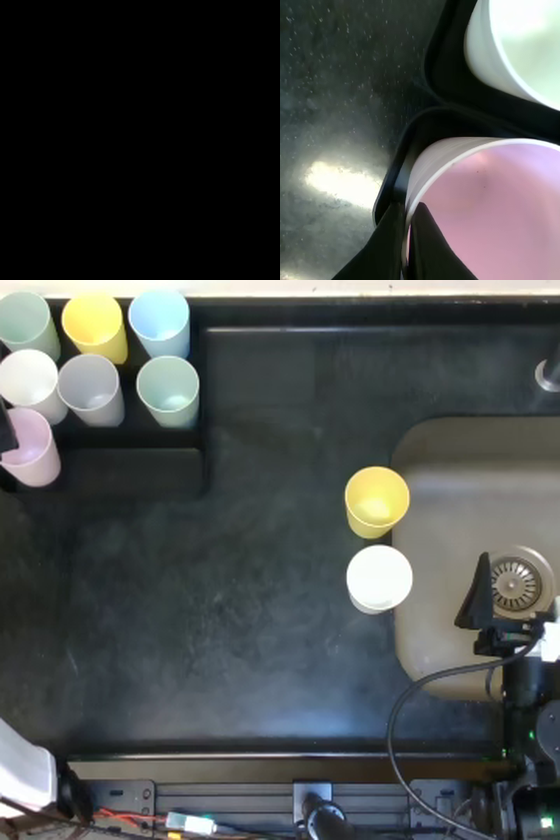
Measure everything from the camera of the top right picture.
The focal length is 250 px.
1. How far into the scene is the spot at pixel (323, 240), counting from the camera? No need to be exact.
It's about 19 centimetres away.
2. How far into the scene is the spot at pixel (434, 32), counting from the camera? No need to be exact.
It's about 17 centimetres away.
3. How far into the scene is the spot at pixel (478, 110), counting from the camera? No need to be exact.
It's about 18 centimetres away.
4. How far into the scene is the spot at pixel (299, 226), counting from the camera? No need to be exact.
It's about 18 centimetres away.
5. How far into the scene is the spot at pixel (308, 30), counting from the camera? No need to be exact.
It's about 16 centimetres away.
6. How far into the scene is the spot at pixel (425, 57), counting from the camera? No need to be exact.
It's about 17 centimetres away.
